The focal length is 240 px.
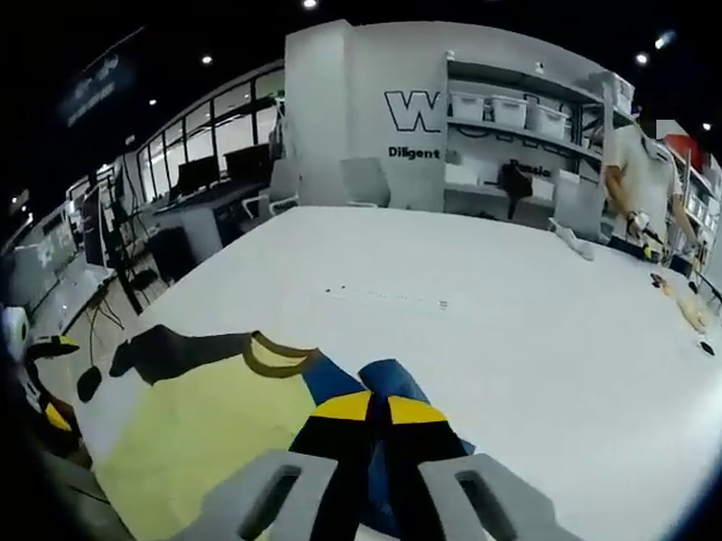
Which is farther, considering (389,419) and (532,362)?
(532,362)

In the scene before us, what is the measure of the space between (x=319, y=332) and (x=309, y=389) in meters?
0.103

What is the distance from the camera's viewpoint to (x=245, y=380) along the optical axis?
0.270 metres

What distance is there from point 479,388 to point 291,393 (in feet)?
0.788

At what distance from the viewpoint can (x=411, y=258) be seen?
1.800 feet

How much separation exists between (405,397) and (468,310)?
0.334m

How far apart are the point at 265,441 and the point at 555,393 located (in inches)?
15.30

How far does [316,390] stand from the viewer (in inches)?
10.49

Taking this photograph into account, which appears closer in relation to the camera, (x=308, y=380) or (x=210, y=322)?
(x=308, y=380)

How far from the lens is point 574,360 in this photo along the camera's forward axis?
10.71 inches

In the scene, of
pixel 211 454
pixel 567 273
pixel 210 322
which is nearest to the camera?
pixel 211 454

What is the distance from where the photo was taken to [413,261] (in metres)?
0.537

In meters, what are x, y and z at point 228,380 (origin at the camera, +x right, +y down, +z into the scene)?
(-0.180, 0.144, 0.267)

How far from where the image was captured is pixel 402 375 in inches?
4.53

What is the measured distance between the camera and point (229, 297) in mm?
421

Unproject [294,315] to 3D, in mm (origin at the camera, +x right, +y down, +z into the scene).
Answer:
(-110, 74, 385)

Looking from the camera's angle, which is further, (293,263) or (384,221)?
(384,221)

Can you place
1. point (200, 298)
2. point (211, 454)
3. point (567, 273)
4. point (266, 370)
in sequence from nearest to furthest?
point (211, 454) < point (266, 370) < point (200, 298) < point (567, 273)

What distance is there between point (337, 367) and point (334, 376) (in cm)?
1.6

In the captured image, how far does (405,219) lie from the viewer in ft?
2.537

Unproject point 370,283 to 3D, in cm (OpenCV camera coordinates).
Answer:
(1.8, 2.5, 46.2)

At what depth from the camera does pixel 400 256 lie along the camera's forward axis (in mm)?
556

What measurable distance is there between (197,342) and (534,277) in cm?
72.2
